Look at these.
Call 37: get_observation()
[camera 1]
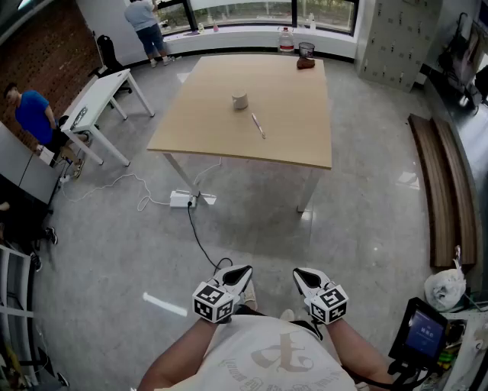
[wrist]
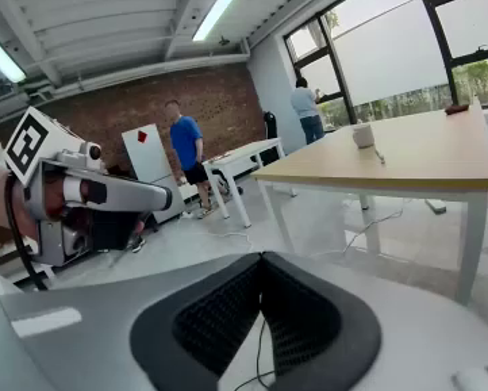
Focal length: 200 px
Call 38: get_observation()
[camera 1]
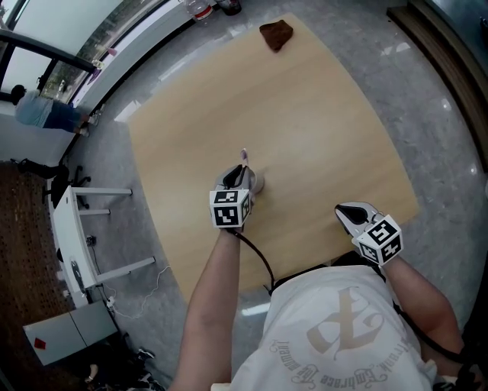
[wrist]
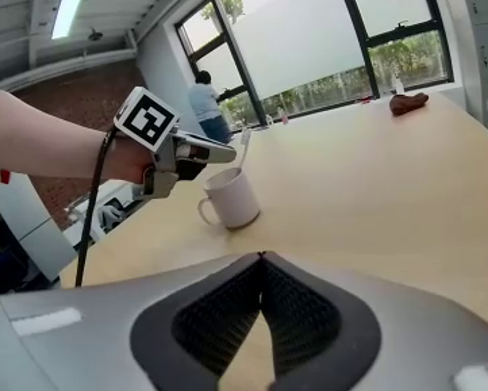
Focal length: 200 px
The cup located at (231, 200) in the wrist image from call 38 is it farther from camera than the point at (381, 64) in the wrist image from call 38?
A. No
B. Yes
A
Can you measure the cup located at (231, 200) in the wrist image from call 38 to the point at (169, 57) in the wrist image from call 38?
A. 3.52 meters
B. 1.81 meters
A
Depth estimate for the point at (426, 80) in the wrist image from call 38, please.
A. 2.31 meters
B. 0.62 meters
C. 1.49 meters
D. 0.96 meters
C
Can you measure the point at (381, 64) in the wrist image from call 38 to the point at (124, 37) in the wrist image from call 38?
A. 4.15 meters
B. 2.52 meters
A
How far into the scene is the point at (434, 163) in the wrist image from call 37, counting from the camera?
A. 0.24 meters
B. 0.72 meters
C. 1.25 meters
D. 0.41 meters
D
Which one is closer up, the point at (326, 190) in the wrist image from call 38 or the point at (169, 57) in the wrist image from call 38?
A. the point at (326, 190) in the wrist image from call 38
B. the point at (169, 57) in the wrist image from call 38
A
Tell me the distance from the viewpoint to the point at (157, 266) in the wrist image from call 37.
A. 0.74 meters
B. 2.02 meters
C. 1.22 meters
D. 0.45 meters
B
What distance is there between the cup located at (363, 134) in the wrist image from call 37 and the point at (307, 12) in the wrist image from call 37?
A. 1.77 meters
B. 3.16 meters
B
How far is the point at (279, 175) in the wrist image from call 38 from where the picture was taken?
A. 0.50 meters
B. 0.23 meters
A
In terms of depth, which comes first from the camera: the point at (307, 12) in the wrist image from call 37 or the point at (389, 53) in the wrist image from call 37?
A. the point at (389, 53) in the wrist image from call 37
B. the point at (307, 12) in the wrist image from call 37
A
